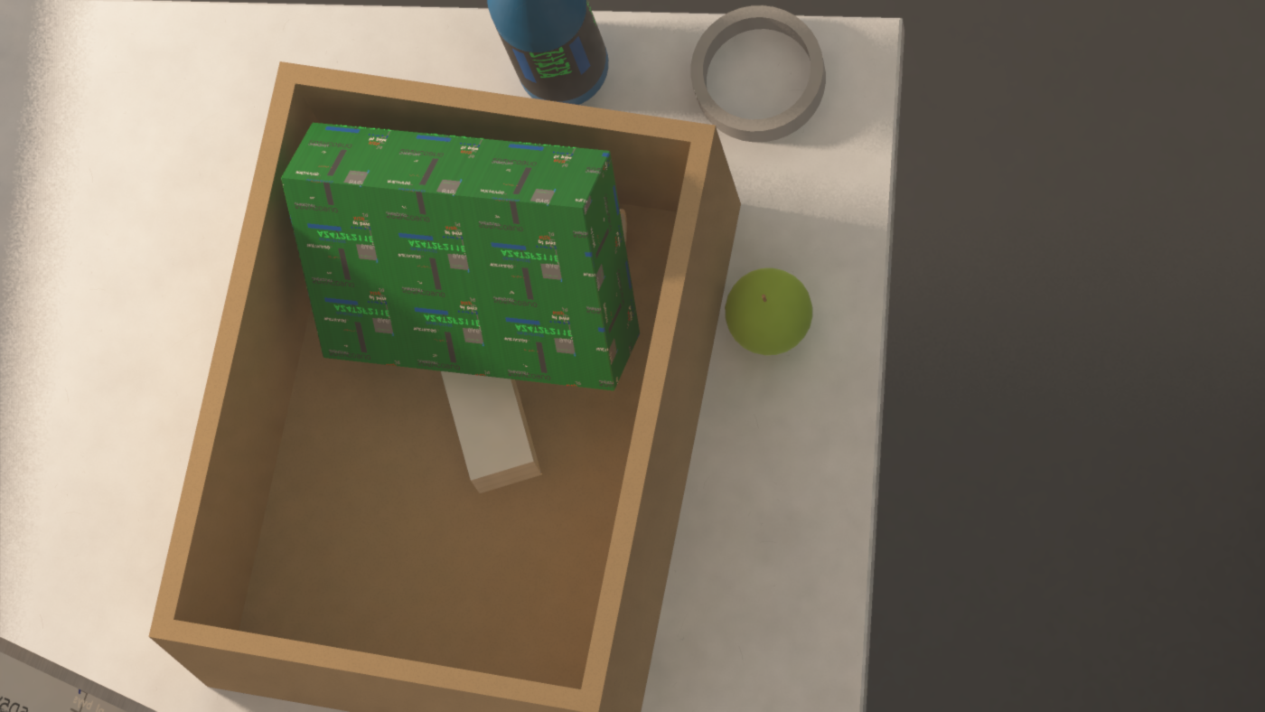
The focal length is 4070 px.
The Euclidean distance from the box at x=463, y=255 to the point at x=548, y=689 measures 1.0 feet.
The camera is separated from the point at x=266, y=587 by 9.2 feet.
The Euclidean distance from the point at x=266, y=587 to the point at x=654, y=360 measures 1.2 feet.
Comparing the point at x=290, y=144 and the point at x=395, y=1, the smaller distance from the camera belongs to the point at x=290, y=144.
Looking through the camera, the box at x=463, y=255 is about 8.8 feet away.
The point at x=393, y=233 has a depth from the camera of 8.8 feet.
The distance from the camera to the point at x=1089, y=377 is 11.9 feet.
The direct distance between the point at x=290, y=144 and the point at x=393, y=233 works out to 0.4 feet.
